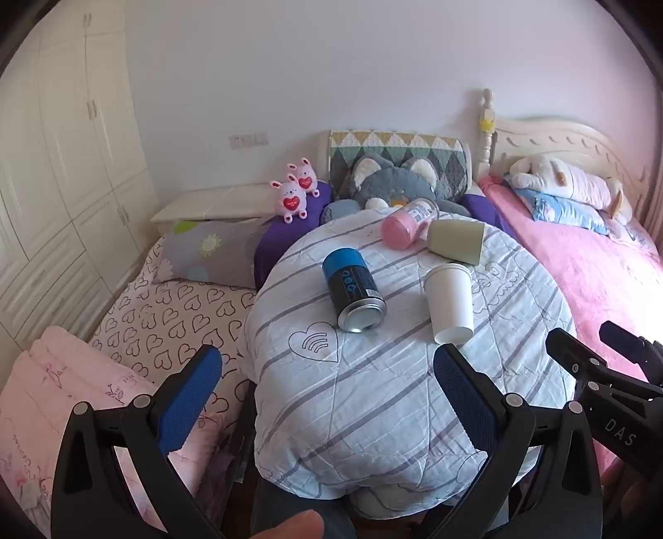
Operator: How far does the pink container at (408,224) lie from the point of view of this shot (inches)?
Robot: The pink container at (408,224) sits about 17.2 in away.
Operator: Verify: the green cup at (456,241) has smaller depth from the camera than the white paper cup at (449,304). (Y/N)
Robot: N
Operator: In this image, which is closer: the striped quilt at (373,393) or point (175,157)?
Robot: Looks like the striped quilt at (373,393).
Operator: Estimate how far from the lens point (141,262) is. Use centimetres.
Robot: That's 162.9 cm.
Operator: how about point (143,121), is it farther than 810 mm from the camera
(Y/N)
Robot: Y
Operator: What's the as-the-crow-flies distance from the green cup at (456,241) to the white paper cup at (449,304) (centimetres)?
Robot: The distance is about 16.3 cm.
